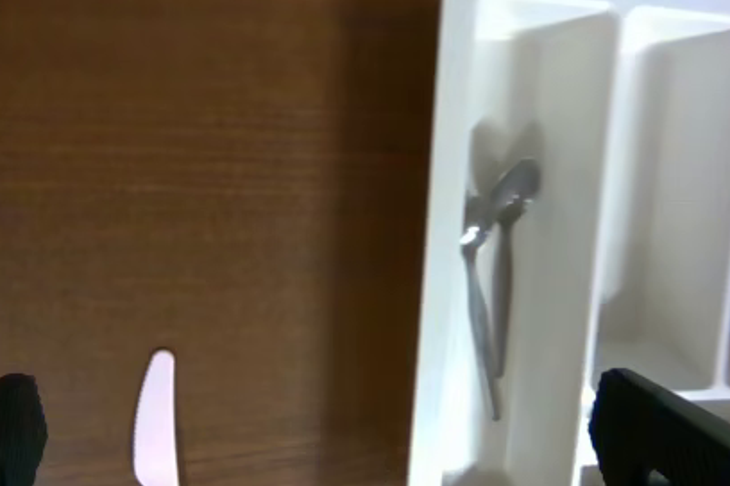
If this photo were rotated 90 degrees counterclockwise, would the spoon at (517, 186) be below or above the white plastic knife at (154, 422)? Above
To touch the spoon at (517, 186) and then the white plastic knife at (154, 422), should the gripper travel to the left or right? Left
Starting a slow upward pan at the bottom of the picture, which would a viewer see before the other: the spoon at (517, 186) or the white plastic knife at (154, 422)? The white plastic knife
